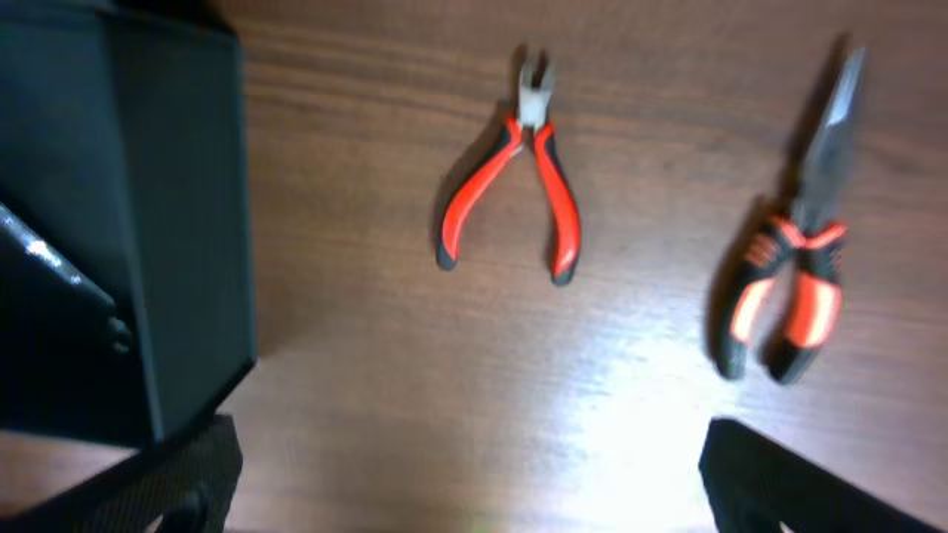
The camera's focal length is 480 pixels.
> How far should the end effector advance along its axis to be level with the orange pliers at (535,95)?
Something like 16.1 centimetres.
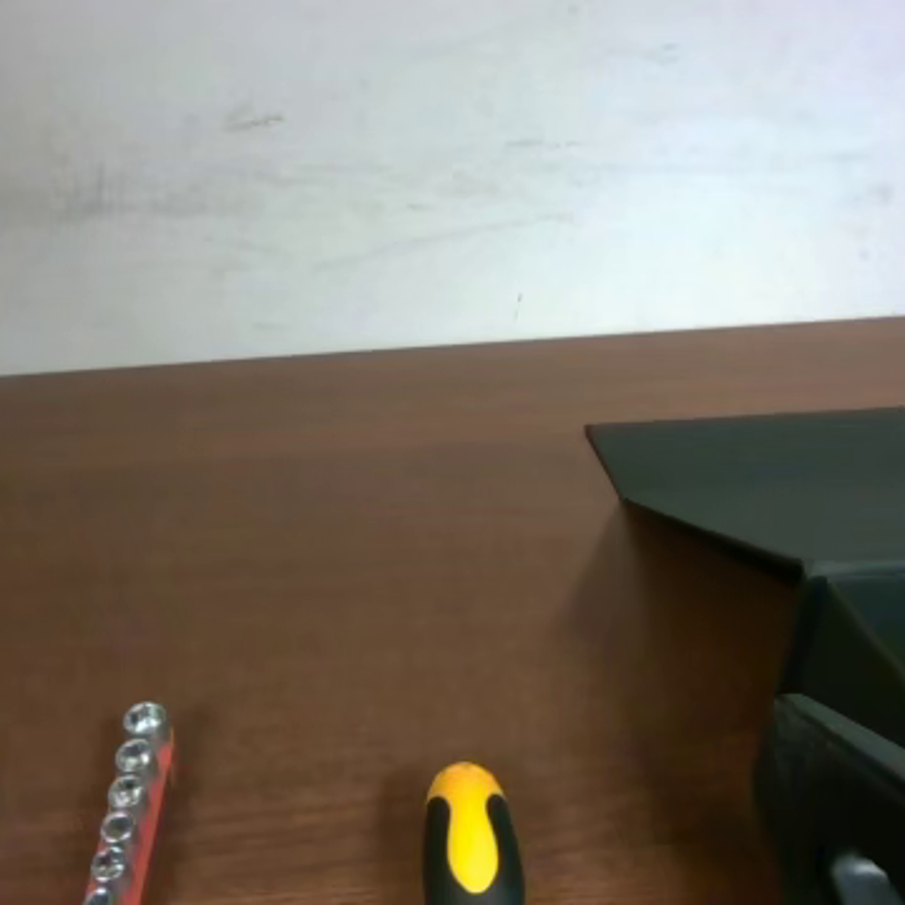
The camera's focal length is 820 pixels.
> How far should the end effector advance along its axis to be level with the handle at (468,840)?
Something like 9.1 centimetres.
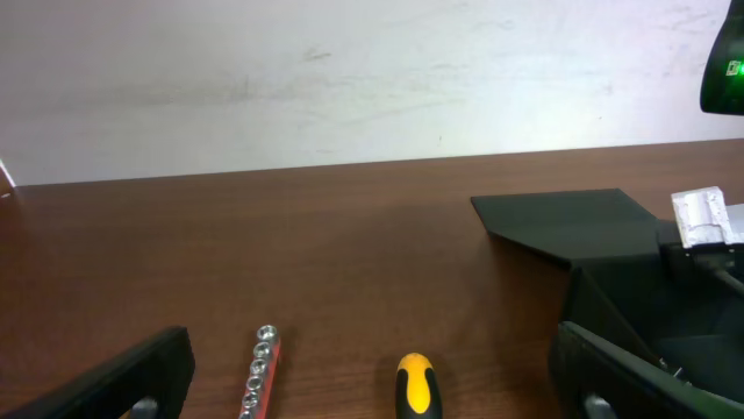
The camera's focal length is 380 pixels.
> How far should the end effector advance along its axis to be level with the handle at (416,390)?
Something like 9.0 centimetres.
